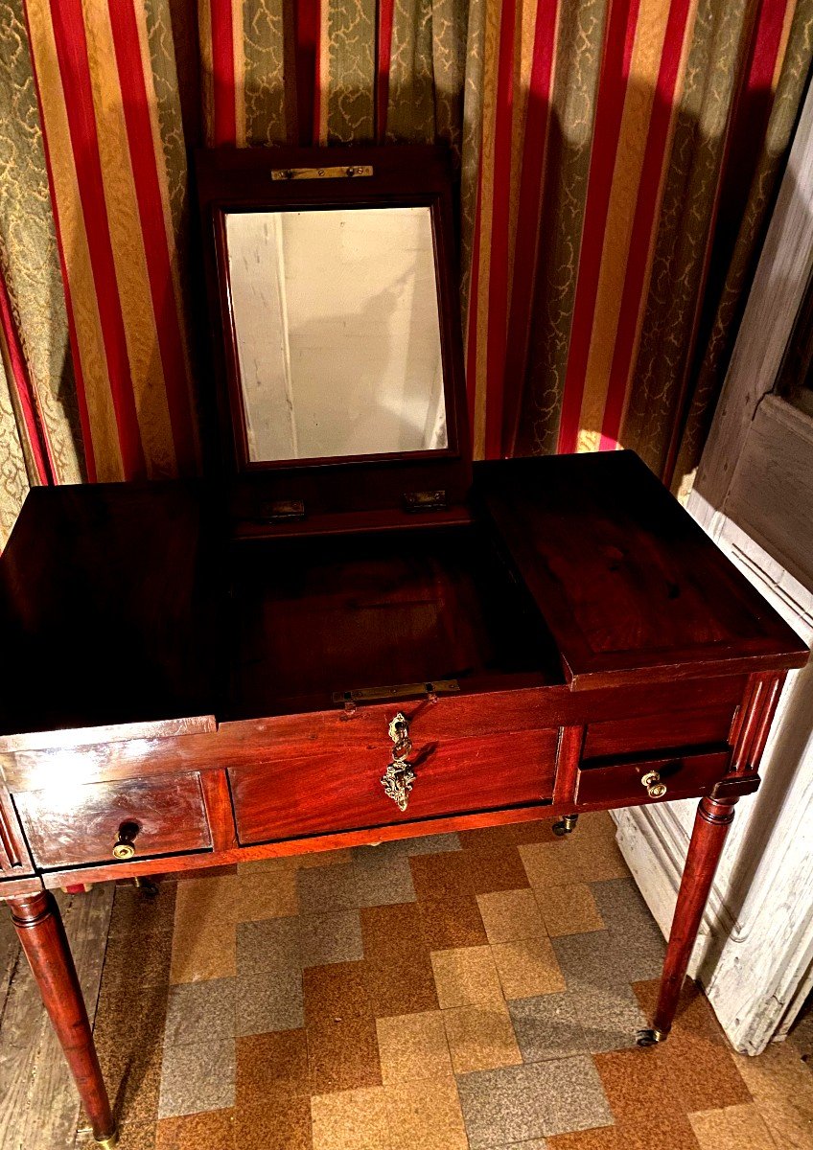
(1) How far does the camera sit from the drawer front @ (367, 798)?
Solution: ~1341 mm.
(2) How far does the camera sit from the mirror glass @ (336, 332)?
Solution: ~1479 mm.
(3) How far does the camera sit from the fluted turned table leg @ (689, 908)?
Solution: ~1547 mm.
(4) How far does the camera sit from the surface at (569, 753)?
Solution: ~1357 mm.
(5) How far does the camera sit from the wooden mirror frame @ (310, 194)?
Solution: ~1432 mm.
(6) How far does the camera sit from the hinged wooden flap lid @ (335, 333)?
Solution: ~1479 mm.
